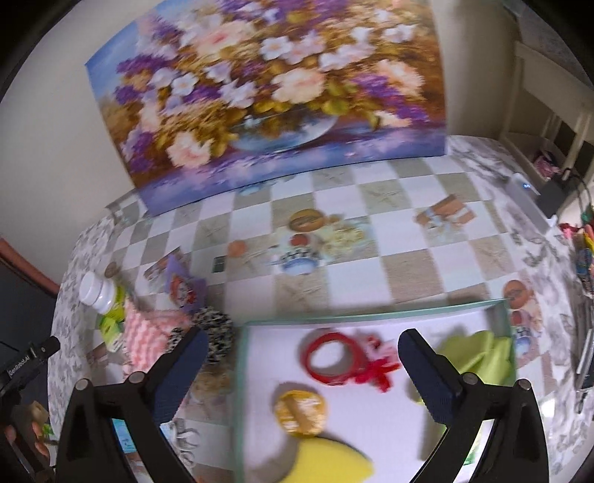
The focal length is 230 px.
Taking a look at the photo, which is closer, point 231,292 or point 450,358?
point 450,358

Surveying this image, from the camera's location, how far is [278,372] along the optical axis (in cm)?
22.0

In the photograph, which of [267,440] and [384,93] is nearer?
[267,440]

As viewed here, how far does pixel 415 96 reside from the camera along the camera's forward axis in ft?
0.827

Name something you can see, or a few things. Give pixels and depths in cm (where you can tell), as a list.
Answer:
- scrunchie (215, 330): 23.7 cm
- yellow sponge (326, 464)
- checkered tablecloth (371, 260): 26.1 cm
- green cloth (479, 353): 14.8 cm
- flower painting (267, 93): 26.1 cm
- red ribbon band (334, 356)

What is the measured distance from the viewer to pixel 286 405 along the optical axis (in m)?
0.187

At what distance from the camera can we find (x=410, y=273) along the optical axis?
24.3 cm

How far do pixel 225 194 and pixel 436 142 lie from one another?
1.254 feet

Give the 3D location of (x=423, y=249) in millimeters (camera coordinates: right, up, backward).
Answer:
(151, 15, -252)

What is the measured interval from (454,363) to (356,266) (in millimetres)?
155

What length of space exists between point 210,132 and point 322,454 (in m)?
0.434

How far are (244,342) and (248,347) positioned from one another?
0.011m

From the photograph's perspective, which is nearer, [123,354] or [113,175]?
[123,354]

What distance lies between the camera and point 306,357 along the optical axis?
8.37 inches

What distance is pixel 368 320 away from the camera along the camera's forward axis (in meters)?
0.212

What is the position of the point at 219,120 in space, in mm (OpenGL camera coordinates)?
(-124, 216, -285)

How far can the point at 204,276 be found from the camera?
30.0 centimetres

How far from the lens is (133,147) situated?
0.289 meters
